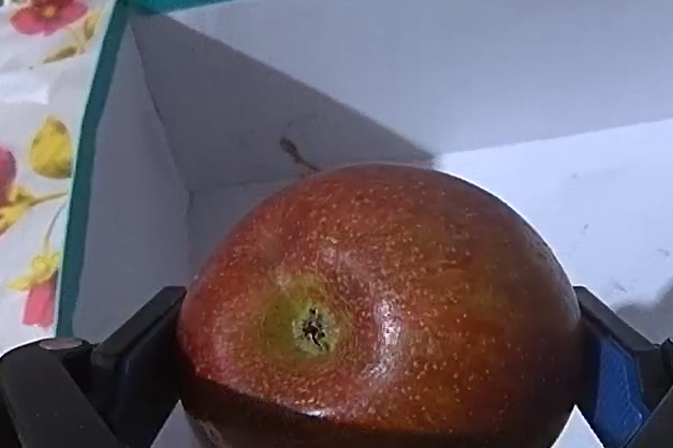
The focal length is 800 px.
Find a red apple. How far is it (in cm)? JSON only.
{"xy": [383, 337], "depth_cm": 10.7}
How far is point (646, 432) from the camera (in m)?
0.077
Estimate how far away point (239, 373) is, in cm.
11.2
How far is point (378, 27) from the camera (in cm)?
29.8
